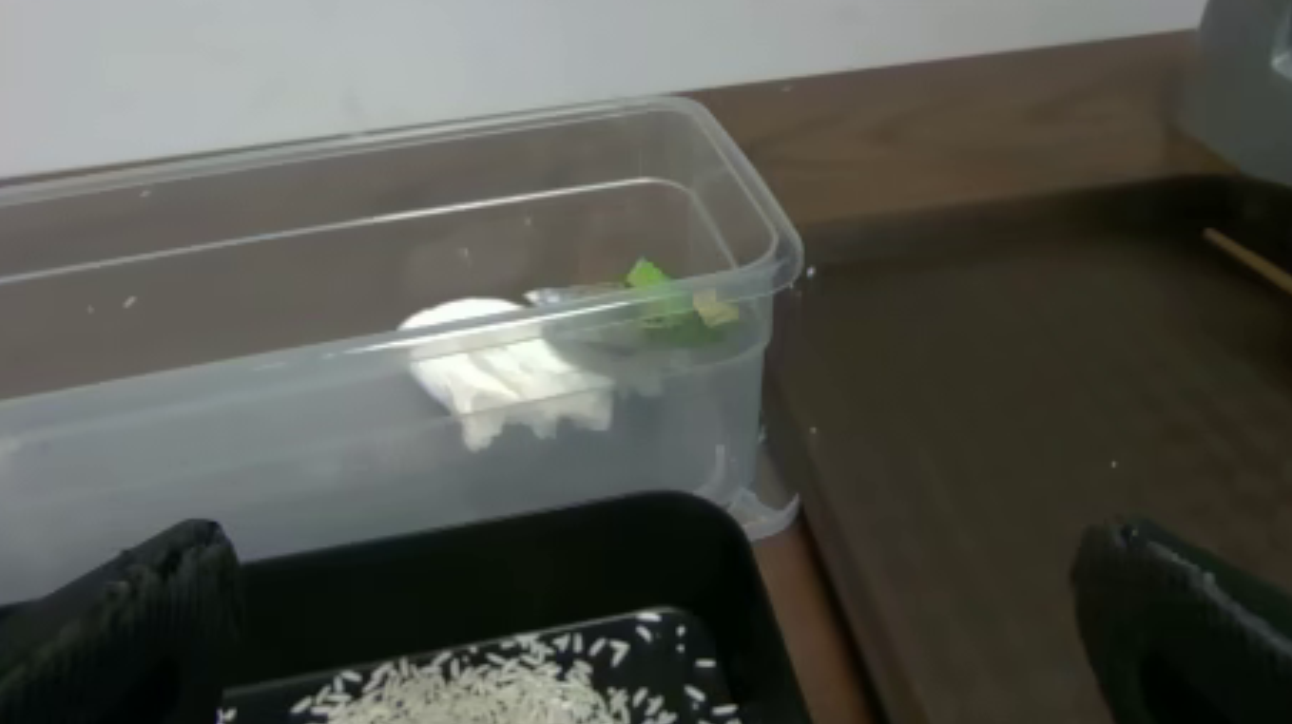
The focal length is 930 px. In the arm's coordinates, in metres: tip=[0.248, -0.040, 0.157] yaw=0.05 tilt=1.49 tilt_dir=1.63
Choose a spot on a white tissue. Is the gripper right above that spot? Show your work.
White tissue: pixel (506, 383)
Where the gripper would land: below the image
Gap right in the image ≈ -0.043 m
Gap up in the image ≈ 0.136 m
Image right, in the arm's axes = (cos(yaw), sin(yaw)) = (cos(0.05), sin(0.05)) = (0.999, 0.050)
Image up, in the arm's axes = (-sin(yaw), cos(yaw)) = (-0.050, 0.999)
Move = gap right × image right + gap up × image up = -0.043 × (0.999, 0.050) + 0.136 × (-0.050, 0.999) = (-0.050, 0.134) m
Target = tip + move = (0.248, -0.040) + (-0.050, 0.134) = (0.198, 0.094) m
Length of the move = √((-0.050)² + 0.134²) = 0.143 m
Lined up (within 0.02 m)? 0.143 ≥ 0.02, so no
